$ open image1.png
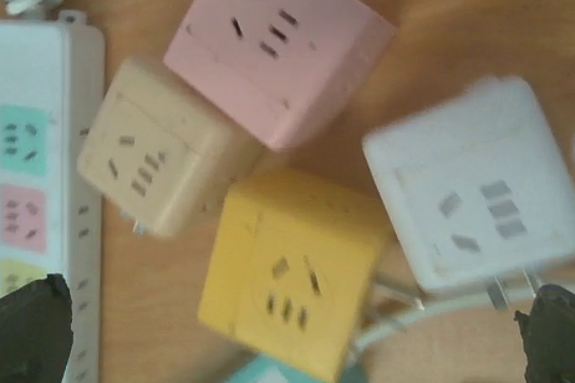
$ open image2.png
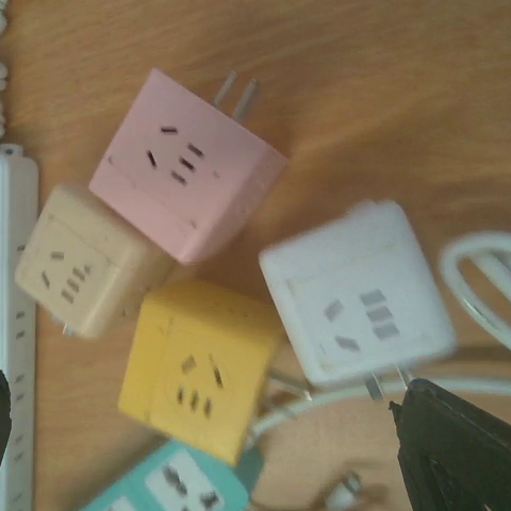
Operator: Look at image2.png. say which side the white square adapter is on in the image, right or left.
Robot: right
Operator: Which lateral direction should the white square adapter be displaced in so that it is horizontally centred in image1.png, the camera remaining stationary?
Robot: left
